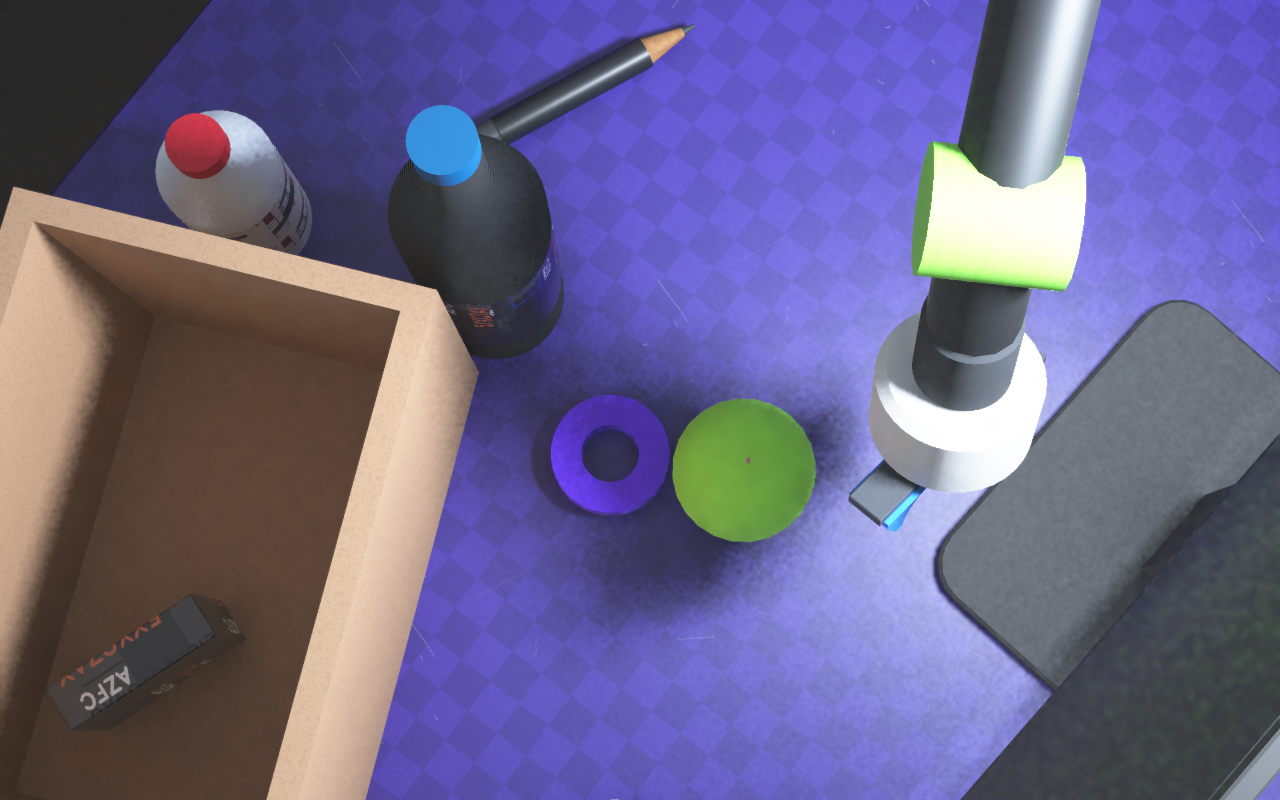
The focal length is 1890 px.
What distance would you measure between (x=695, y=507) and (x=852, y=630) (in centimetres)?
12.1

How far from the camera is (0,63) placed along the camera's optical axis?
144.4cm

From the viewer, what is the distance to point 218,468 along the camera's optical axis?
3.479 feet

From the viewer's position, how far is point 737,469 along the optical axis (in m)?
0.99

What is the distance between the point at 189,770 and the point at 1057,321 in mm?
546

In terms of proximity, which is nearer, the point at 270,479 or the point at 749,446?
the point at 749,446

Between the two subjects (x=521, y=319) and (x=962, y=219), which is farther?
(x=521, y=319)

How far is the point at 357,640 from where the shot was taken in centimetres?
87.4

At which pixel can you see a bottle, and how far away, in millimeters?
[232, 182], 958 millimeters

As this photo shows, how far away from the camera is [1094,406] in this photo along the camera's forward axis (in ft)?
3.47

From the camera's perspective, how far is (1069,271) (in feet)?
2.30

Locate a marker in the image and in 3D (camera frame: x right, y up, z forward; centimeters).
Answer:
[580,86], at (-3.4, 17.9, 107.8)

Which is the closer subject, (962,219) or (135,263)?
(962,219)

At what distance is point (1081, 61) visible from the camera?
0.68 m

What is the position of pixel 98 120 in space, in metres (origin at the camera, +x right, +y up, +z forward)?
(-0.474, 0.245, 1.652)

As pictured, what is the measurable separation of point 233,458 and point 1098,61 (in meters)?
0.55

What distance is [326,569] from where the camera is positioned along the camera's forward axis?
3.449 feet

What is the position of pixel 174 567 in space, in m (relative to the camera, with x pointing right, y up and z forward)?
(-0.259, -0.093, 1.052)

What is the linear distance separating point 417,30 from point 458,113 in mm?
339
